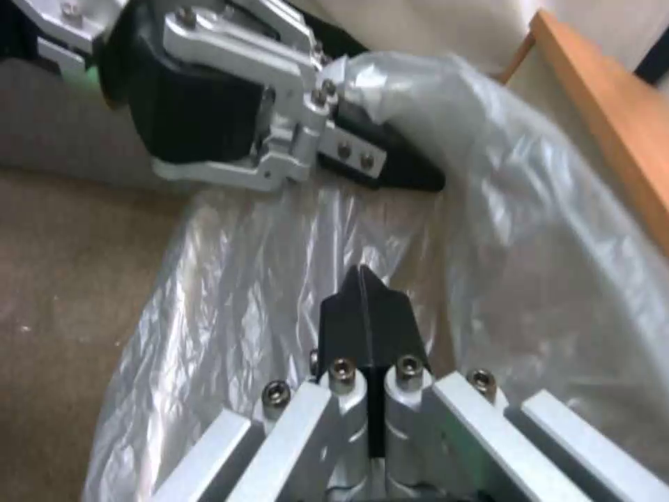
(1) Which is closest to the camera between point (44, 241) and point (341, 94)?
Solution: point (341, 94)
(2) If you stretched a string from point (258, 214) straight to point (265, 152), how long would it be? Give it in centimeters. Number only.
Solution: 2.0
(3) Estimate the distance that separates point (35, 90) and point (341, 120). Give it in centimeters. Number only.
Solution: 50.6
(4) What's the camera depth reading for point (258, 214)? Give it in centimeters. Number only.
Solution: 13.4
(5) Would point (111, 138) be more than 20 centimetres from the camera in this shot?
Solution: Yes.
(6) Using depth, how far is point (341, 94) from point (111, 138)? Give it in centimeters. Number only.
Solution: 49.1
